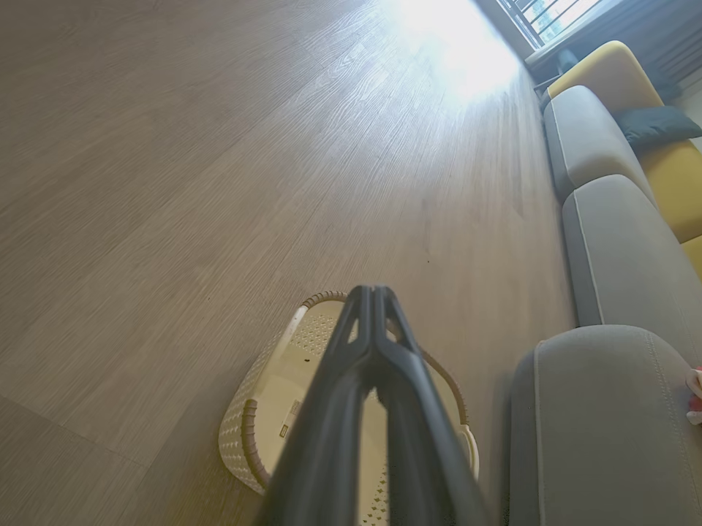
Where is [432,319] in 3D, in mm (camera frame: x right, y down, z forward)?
(180, 126, 789)

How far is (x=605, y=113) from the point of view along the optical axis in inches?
81.34

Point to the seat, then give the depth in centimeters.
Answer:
[598,423], 56.9 centimeters

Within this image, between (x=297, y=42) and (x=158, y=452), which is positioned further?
(x=297, y=42)

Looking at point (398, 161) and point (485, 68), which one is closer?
point (398, 161)

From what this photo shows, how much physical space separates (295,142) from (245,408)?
1.895ft

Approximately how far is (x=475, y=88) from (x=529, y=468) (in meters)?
1.73

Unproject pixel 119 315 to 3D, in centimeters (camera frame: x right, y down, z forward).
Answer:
(-27.8, 6.3, 45.1)

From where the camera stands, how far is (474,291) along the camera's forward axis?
0.94m

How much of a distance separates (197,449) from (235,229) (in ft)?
1.04

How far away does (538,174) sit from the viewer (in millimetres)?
1788

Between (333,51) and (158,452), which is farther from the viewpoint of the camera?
(333,51)

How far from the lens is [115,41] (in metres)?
0.61

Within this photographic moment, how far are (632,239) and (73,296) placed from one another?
1581 millimetres

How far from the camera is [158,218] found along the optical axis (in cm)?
53.2

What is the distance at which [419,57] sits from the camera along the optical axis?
4.778 feet

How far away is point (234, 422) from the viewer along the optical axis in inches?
15.21

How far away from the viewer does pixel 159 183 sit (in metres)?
0.56
